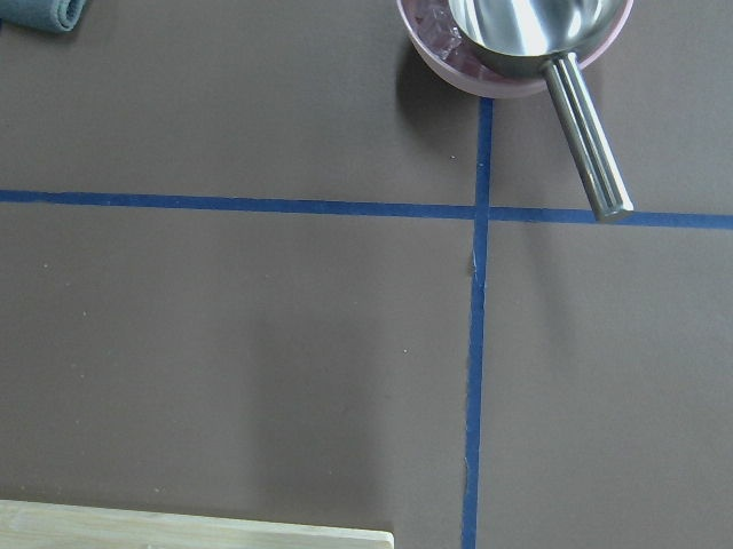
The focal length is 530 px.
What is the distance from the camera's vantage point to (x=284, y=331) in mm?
395

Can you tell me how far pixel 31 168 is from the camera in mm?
422

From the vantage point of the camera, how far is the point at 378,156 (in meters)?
0.397

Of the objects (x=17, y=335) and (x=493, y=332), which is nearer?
(x=493, y=332)

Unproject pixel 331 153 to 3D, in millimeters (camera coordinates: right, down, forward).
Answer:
(-27, -90, 400)

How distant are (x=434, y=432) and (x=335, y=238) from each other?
0.159 meters

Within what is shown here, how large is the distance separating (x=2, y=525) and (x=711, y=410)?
1.701 ft

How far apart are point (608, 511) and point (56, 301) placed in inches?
17.21

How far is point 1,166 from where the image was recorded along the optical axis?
0.425 m

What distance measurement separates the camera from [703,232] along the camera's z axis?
37.3 centimetres

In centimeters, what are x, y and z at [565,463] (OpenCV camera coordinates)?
(13.8, 13.4, 37.1)

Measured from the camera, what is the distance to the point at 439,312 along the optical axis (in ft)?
1.265

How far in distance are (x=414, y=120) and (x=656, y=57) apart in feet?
0.594

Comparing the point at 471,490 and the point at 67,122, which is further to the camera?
the point at 67,122

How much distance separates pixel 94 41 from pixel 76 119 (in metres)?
0.065

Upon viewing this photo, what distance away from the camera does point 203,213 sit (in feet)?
1.335

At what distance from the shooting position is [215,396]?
397 millimetres

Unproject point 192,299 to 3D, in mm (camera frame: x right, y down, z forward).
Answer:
(-133, 20, 403)

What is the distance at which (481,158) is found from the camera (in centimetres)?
39.0

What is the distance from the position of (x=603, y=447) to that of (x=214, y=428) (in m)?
0.280

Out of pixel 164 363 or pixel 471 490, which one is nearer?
pixel 471 490
